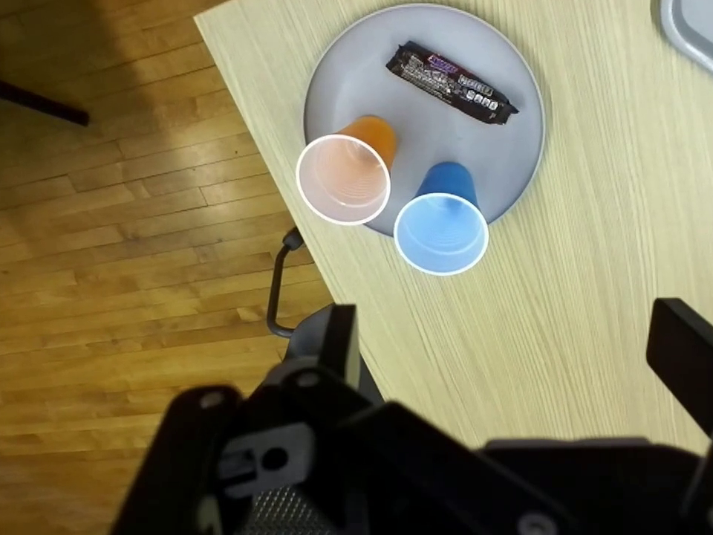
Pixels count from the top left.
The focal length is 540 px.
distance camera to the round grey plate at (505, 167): 0.594 meters
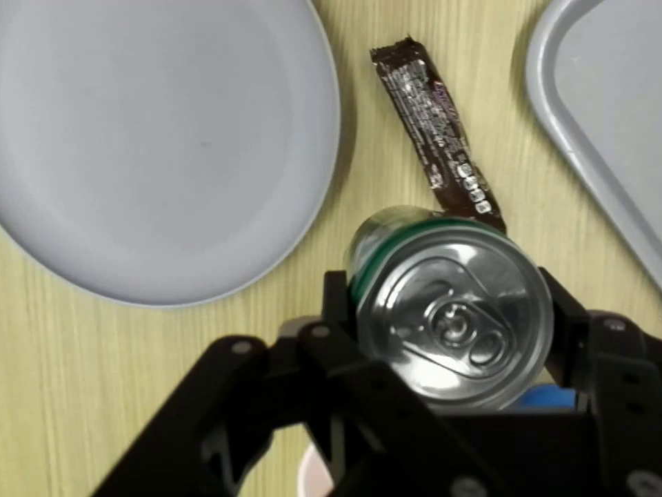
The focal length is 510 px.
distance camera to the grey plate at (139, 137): 0.349 meters
